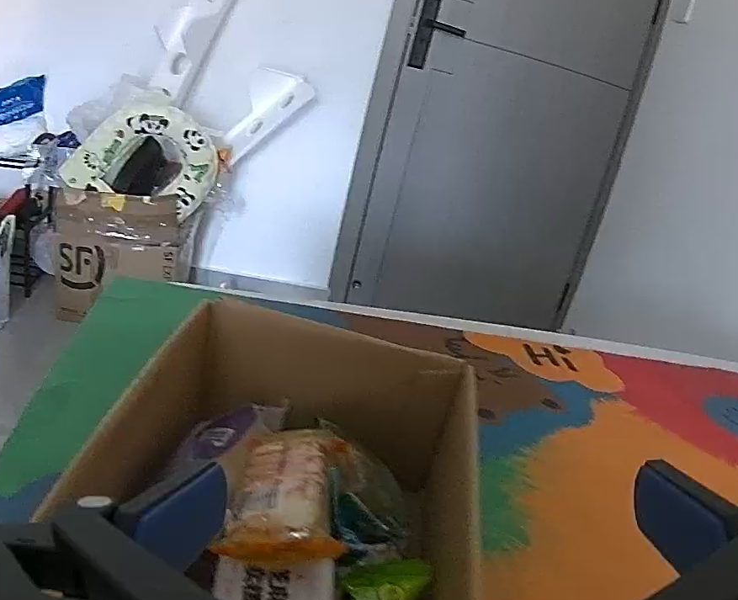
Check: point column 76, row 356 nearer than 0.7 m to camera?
yes
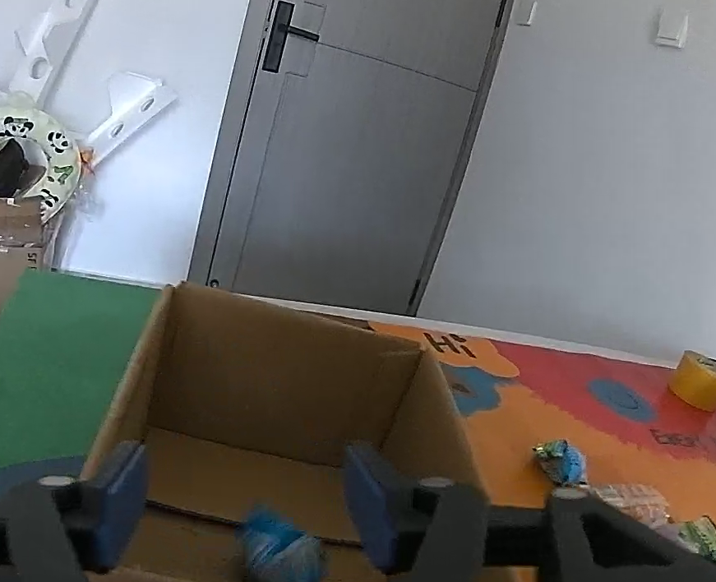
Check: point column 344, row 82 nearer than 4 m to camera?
yes
